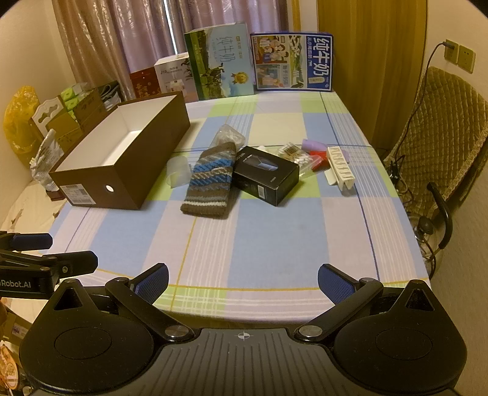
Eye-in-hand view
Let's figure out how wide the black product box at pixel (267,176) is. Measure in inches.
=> Roughly 4.6 in.
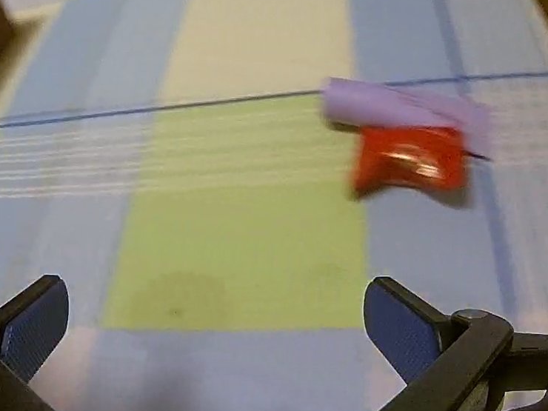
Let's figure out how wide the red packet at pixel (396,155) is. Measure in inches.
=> Roughly 1.3 in.
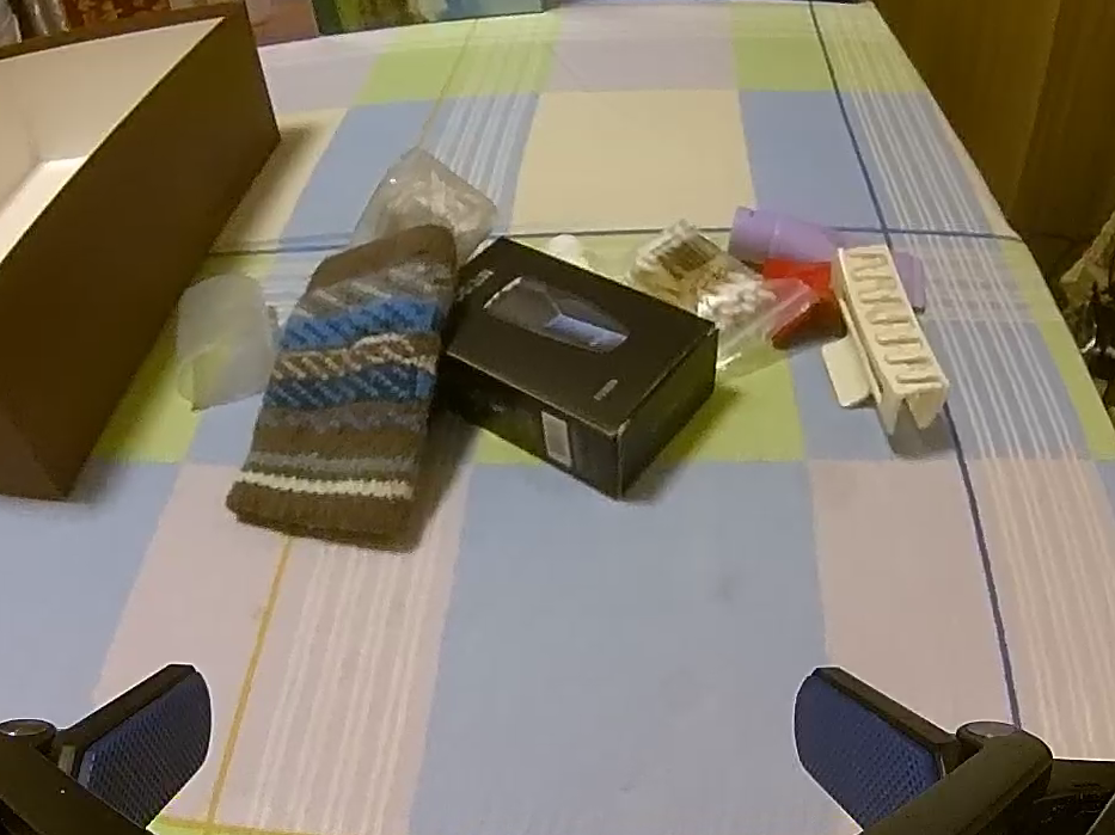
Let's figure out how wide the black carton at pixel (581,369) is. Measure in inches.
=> Roughly 4.5 in.
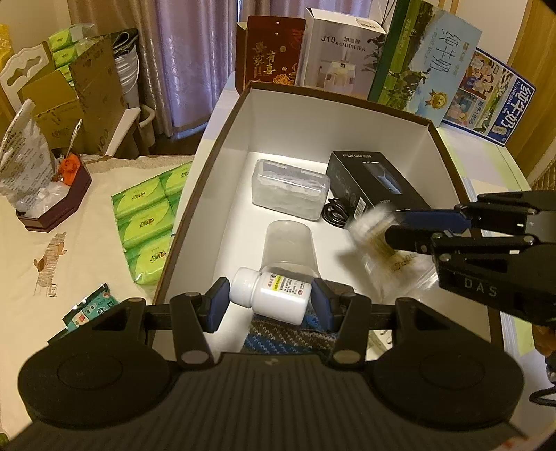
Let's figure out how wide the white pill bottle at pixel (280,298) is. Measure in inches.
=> Roughly 1.0 in.
